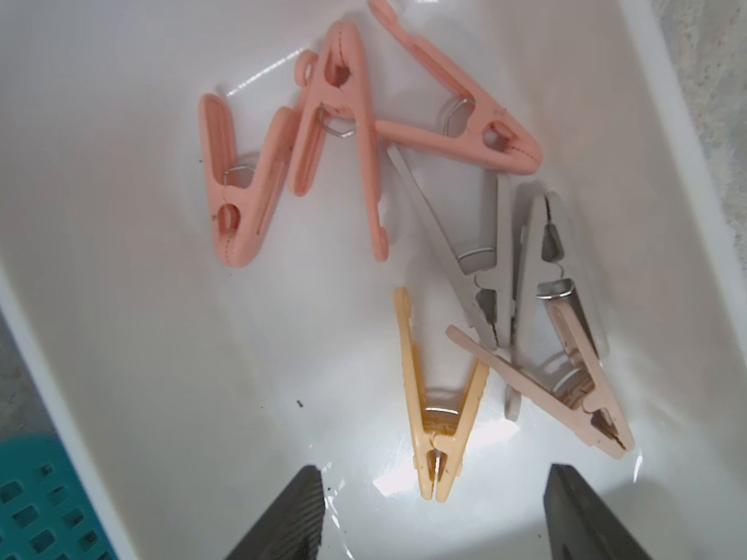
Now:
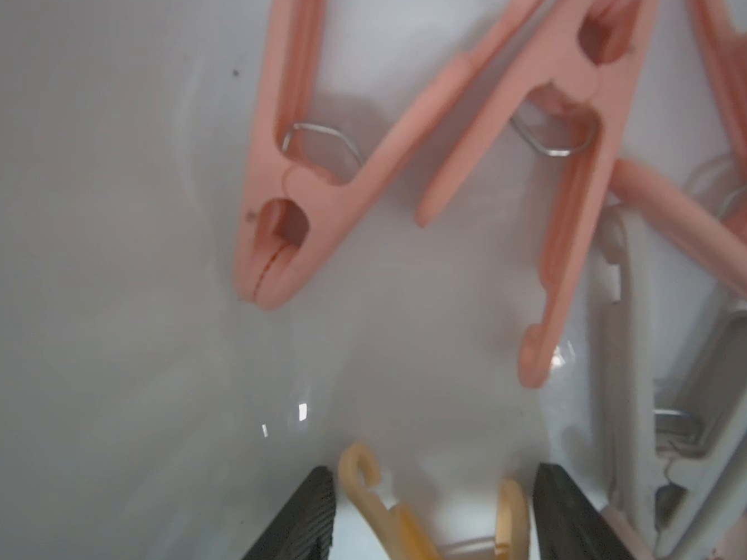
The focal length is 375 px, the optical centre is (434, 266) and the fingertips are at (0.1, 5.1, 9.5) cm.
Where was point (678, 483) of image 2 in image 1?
[487, 288]
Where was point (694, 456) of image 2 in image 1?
[490, 268]
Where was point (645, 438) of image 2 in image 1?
[451, 263]
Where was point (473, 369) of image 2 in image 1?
[356, 268]
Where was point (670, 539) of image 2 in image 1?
[504, 327]
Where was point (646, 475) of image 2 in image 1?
[465, 288]
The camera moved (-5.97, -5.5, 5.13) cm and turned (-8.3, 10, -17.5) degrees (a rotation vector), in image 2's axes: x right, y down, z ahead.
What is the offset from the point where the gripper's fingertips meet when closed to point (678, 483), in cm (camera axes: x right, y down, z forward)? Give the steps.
Match in image 1: (487, 288)
Lens distortion: small
With the camera's turn undone = (487, 288) rotated by (8.3, -10, 17.5) degrees = (421, 239)
Parallax in x = 421 - 678 = -257 px
Pixels from centre = 421 - 434 = -13 px
Depth = (focal length * move right - pixels from centre * move ahead) / parallax = (375 * (-5.97) - (-13) * 5.13) / (-257) = (-2238.75 - (-66.69)) / (-257) = -2172.06 / (-257) = 8.5 cm
Right of the camera: about 5.5 cm
Down from the camera: about 4.6 cm
Offset = (right, down, depth) - fingertips = (5.5, 4.6, 8.5) - (0.1, 5.1, 9.5) = (5.4, -0.5, -1.0) cm
Would the fingertips close on that exact spot? no
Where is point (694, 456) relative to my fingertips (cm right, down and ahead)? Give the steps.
Match in image 1: (490, 268)
Lens distortion: small
With the camera's turn undone = (490, 268) rotated by (8.3, -10, 17.5) degrees = (430, 221)
Parallax in x = 430 - 694 = -264 px
Pixels from centre = 430 - 434 = -4 px
Depth = (focal length * move right - pixels from centre * move ahead) / parallax = (375 * (-5.97) - (-4) * 5.13) / (-264) = (-2238.75 - (-20.52)) / (-264) = -2218.23 / (-264) = 8.4 cm
Right of the camera: about 5.9 cm
Down from the camera: about 4.0 cm
Offset = (right, down, depth) - fingertips = (5.9, 4.0, 8.4) - (0.1, 5.1, 9.5) = (5.8, -1.1, -1.1) cm
Would the fingertips close on that exact spot? no
